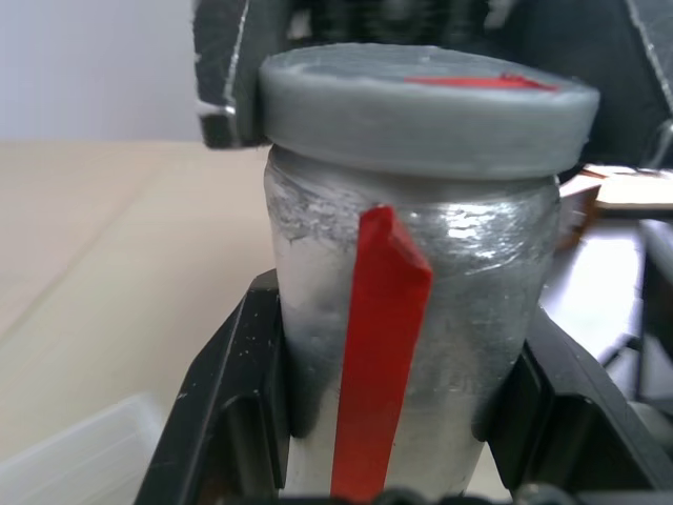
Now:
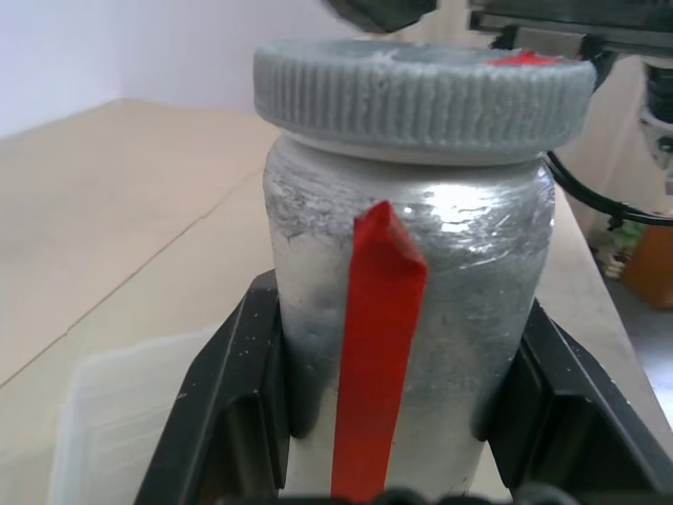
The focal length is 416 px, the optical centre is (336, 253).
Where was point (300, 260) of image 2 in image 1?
moved
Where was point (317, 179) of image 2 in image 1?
moved
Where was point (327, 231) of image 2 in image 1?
moved
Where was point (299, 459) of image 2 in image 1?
moved
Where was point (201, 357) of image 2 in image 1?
on the gripper
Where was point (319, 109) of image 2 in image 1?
moved
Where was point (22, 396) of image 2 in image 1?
out of view
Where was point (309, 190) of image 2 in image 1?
moved
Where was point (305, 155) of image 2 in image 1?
moved
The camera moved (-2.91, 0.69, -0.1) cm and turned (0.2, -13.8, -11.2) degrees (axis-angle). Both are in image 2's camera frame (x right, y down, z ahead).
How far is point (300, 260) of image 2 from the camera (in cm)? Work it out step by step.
Match in image 1: it moved, so can't triangulate
Estimated depth ~ 6.0 cm
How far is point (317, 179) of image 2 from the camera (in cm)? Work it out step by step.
Match in image 1: it moved, so can't triangulate
Estimated depth ~ 5.8 cm
